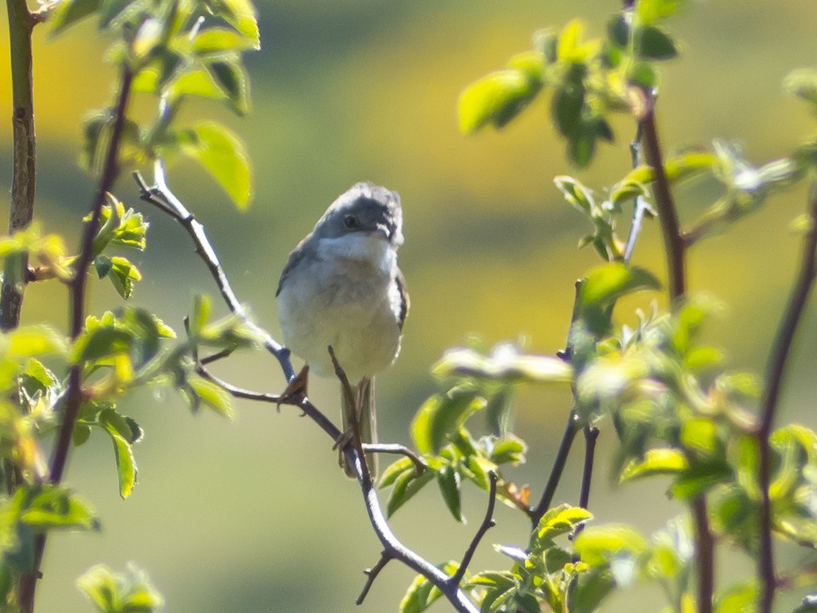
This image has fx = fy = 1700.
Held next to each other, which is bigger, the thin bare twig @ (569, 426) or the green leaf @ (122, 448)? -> thin bare twig
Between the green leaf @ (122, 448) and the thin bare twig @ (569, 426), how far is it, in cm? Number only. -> 19.4
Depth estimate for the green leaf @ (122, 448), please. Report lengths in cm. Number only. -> 71.6
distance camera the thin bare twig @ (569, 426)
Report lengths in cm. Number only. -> 75.3
